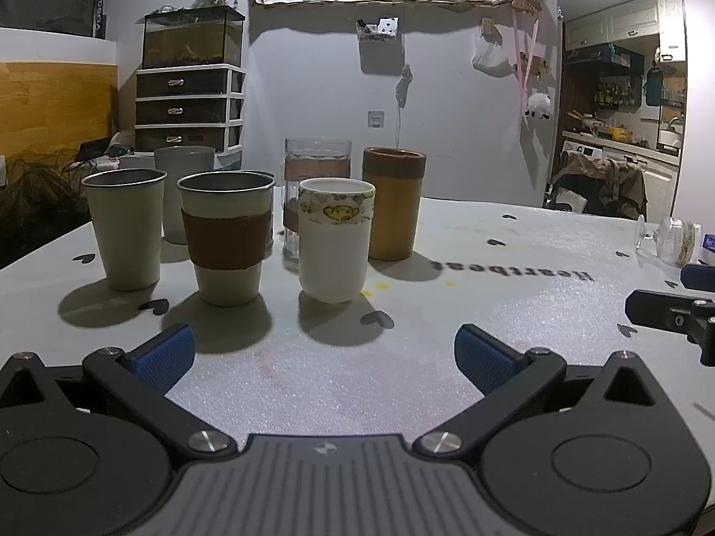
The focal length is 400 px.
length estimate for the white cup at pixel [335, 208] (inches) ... 4.4
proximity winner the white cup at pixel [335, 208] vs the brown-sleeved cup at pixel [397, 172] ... white cup
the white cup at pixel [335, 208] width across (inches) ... 2.4
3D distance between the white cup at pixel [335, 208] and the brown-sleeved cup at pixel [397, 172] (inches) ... 5.3
